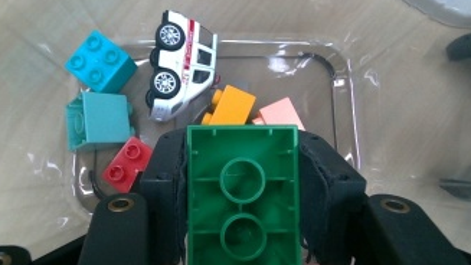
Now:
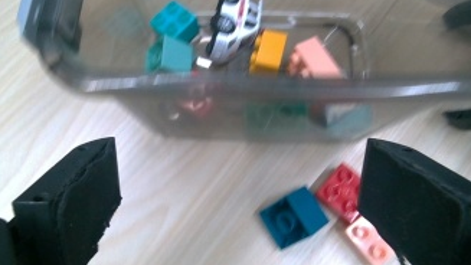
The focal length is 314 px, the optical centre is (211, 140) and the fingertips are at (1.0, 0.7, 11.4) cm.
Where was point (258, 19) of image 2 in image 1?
[213, 64]
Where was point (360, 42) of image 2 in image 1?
[345, 79]
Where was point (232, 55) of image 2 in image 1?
[180, 113]
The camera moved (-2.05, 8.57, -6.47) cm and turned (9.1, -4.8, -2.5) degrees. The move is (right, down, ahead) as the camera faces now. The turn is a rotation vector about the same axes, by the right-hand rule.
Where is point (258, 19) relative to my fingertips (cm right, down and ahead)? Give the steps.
Match in image 1: (213, 64)
Lens distortion: small
With the camera's turn undone = (213, 64) rotated by (-9.1, 4.8, 2.5) degrees = (241, 116)
Parallax in y = 116 − 19 = 97 px
Pixels from centre = 116 − 140 = -24 px
Depth = (focal length × move down − pixels from centre × move ahead) / parallax = (314 × 8.57 − (-24) × (-6.47)) / 97 = (2690.98 − 155.28) / 97 = 2535.7 / 97 = 26.1 cm
Right of the camera = (x − centre x) × depth / focal length = (258 − 211) × 26.1 / 314 = 3.9 cm
Down from the camera = (y − centre y) × depth / focal length = (19 − 140) × 26.1 / 314 = -10.1 cm
Offset = (right, down, depth) − fingertips = (3.9, -10.1, 26.1) − (1.0, 0.7, 11.4) = (2.9, -10.8, 14.7) cm
Would the fingertips close on that exact spot? no
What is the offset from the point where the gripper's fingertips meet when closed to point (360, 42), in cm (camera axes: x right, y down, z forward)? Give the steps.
Match in image 1: (345, 79)
Lens distortion: small
With the camera's turn undone = (345, 79) rotated by (-9.1, 4.8, 2.5) degrees = (376, 135)
Parallax in y = 135 − 42 = 93 px
Pixels from centre = 135 − 140 = -5 px
Depth = (focal length × move down − pixels from centre × move ahead) / parallax = (314 × 8.57 − (-5) × (-6.47)) / 93 = (2690.98 − 32.35) / 93 = 2658.63 / 93 = 28.6 cm
Right of the camera = (x − centre x) × depth / focal length = (360 − 211) × 28.6 / 314 = 13.6 cm
Down from the camera = (y − centre y) × depth / focal length = (42 − 140) × 28.6 / 314 = -8.9 cm
Offset = (right, down, depth) − fingertips = (13.6, -8.9, 28.6) − (1.0, 0.7, 11.4) = (12.6, -9.6, 17.2) cm
Would the fingertips close on that exact spot? no
